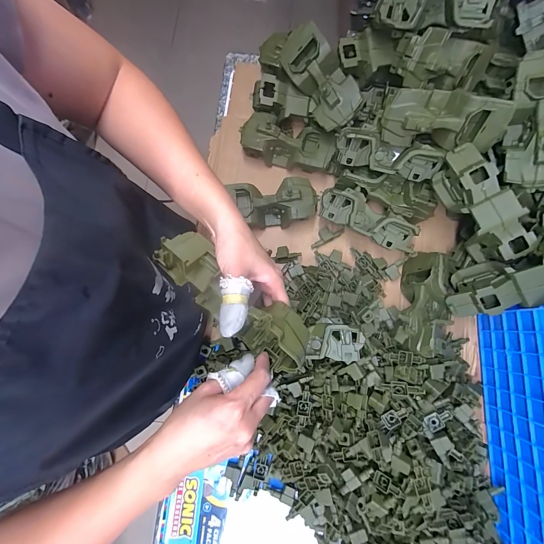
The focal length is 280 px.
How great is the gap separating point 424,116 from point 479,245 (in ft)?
0.699

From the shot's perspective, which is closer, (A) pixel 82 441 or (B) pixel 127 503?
(A) pixel 82 441

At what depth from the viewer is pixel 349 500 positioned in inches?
16.13

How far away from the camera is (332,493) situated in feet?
1.352

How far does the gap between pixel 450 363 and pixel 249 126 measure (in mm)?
525

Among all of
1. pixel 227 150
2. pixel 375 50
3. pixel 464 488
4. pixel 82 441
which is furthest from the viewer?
pixel 227 150

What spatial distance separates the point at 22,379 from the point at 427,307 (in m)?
0.505

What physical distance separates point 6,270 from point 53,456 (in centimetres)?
12.4

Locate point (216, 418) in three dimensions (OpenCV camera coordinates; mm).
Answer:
(-45, 118, 228)

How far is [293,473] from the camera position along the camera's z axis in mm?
431

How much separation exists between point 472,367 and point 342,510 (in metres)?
0.320

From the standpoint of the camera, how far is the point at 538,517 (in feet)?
1.208

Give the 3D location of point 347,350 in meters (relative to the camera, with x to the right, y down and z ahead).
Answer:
(0.110, 0.114, 0.410)

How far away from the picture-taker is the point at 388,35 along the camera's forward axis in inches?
18.71

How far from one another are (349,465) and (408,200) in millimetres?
434

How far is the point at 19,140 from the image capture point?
0.160 m

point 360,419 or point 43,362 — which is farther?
point 360,419

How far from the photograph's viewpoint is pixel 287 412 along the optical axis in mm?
438

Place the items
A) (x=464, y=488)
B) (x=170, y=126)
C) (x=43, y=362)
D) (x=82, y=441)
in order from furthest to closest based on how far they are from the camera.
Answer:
(x=464, y=488) → (x=170, y=126) → (x=82, y=441) → (x=43, y=362)

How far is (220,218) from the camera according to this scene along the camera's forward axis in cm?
28.2

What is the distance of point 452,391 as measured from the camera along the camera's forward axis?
432mm

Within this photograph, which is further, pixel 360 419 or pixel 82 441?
pixel 360 419

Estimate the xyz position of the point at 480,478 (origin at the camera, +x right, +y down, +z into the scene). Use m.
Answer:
(0.330, 0.327, 0.444)
